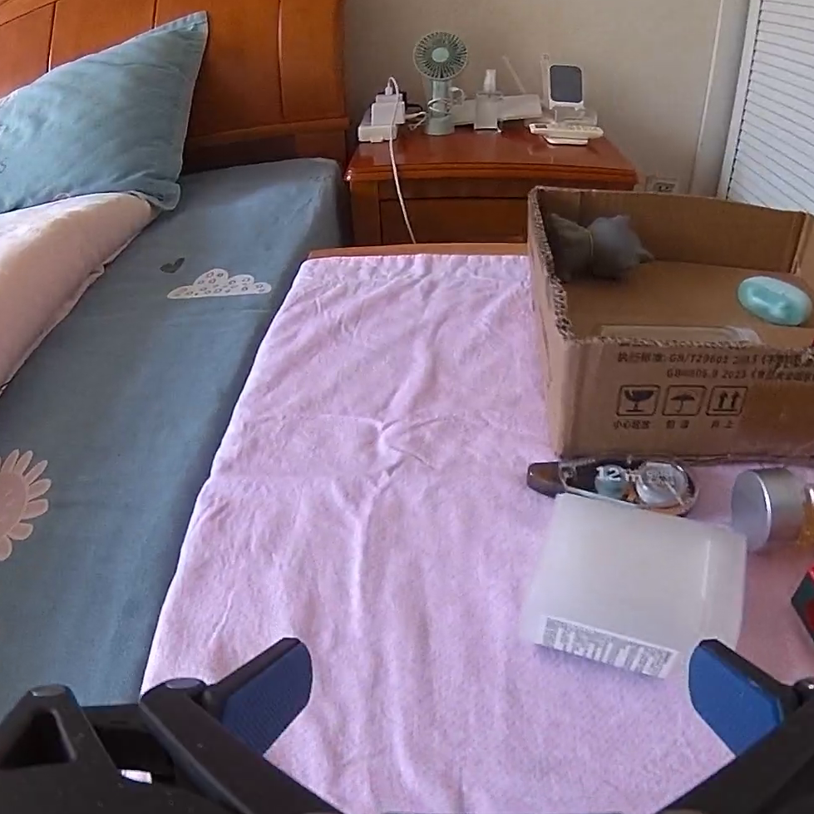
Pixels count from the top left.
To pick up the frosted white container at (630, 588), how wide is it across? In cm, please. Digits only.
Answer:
7.9
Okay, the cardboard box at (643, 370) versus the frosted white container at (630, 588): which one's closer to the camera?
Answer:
frosted white container
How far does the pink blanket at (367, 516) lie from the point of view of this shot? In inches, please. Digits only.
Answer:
11.9
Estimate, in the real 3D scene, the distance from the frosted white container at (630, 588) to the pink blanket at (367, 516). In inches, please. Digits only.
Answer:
5.5
